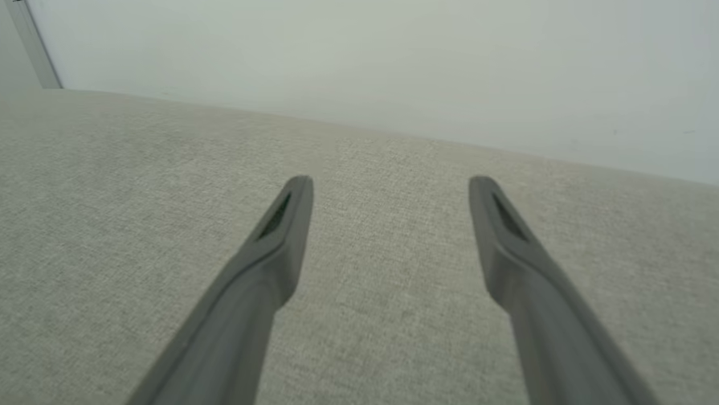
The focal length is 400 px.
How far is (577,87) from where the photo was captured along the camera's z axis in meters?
0.411

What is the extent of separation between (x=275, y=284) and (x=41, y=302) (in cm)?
17.0

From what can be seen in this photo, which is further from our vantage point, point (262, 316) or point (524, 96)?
point (524, 96)

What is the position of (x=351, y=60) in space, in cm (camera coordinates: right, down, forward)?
(-1.1, -18.7, 50.6)

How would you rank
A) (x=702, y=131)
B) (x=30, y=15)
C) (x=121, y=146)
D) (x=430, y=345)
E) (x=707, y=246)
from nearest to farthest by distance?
(x=430, y=345), (x=707, y=246), (x=121, y=146), (x=702, y=131), (x=30, y=15)

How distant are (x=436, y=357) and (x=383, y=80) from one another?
16.07 inches

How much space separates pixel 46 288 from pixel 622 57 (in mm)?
500

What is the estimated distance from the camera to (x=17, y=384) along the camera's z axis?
159mm

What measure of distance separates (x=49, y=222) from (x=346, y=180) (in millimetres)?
179

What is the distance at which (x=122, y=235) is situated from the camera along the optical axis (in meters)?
0.228

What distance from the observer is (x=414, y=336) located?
0.546 ft

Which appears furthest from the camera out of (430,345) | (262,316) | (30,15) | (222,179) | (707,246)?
(30,15)

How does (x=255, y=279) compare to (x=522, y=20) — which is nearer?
(x=255, y=279)

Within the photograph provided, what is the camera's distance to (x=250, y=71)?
0.582 metres

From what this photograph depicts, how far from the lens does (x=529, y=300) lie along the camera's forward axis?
2.88 inches

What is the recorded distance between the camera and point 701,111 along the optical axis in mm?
374

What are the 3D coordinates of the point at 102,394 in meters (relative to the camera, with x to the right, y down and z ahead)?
(-0.095, 0.071, 0.154)

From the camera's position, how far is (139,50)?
25.69 inches

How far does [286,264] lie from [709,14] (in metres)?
0.466

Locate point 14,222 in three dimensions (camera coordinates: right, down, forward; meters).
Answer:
(-0.207, 0.012, 0.243)

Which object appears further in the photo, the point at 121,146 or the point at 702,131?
the point at 702,131

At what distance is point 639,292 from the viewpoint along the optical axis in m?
0.179

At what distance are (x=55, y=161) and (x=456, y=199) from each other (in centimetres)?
30.2
